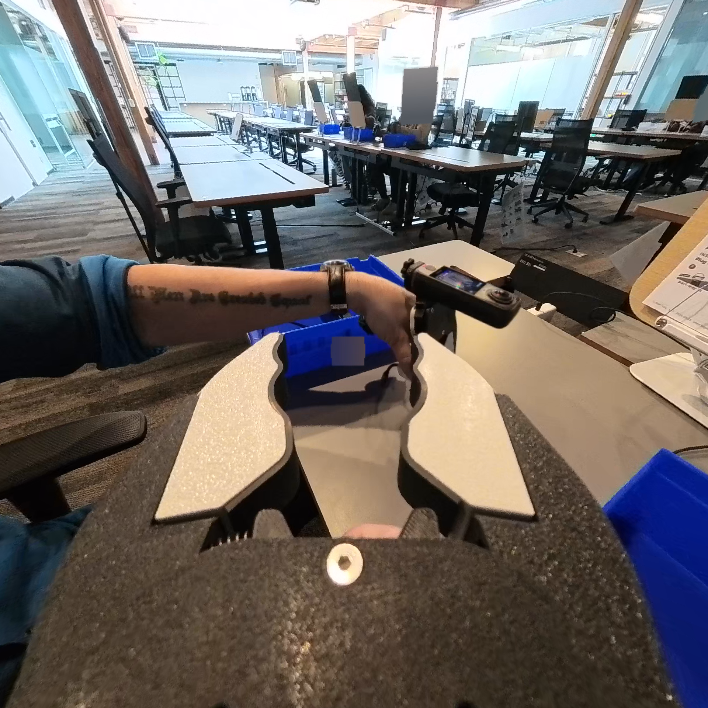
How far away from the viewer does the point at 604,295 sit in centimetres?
63.0

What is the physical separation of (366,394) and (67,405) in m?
1.779

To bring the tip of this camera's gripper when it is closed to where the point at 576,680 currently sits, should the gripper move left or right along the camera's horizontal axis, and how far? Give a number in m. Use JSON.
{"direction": "right", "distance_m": 0.031}

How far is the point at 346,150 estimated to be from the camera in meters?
3.678

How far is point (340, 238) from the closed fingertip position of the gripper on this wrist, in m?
3.329

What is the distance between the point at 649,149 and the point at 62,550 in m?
5.365

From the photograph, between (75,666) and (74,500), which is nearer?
(75,666)

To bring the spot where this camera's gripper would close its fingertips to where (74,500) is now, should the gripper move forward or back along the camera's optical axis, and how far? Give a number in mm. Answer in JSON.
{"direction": "forward", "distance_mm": 984}

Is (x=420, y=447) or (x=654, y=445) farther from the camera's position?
(x=654, y=445)

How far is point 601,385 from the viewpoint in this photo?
19.44 inches

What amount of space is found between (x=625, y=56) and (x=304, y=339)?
321.67 inches

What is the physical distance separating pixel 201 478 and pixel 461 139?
17.488ft

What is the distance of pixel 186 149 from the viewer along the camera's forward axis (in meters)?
3.014

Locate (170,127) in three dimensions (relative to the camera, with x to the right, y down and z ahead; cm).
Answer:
(-300.2, -369.4, 485.0)

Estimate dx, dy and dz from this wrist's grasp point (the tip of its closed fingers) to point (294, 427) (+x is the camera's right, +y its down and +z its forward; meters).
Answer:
(-0.084, 0.116, 0.288)

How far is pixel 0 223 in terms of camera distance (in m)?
3.636

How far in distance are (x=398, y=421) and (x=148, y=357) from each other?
0.361 metres

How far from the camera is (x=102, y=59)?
103.46 inches

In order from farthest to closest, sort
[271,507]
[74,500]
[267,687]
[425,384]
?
[74,500] → [425,384] → [271,507] → [267,687]

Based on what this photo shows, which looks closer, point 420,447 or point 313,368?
point 420,447

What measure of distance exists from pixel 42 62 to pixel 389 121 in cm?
604.8

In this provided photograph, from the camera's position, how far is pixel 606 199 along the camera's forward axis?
4.360m

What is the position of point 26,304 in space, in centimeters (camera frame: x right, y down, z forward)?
(-34.0, -5.2, 30.9)

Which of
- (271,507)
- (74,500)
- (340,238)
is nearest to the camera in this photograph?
(271,507)

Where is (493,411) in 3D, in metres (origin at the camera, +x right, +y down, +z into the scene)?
(0.040, 0.016, 0.085)

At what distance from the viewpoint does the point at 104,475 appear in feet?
3.942

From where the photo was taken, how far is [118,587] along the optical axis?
0.050 m
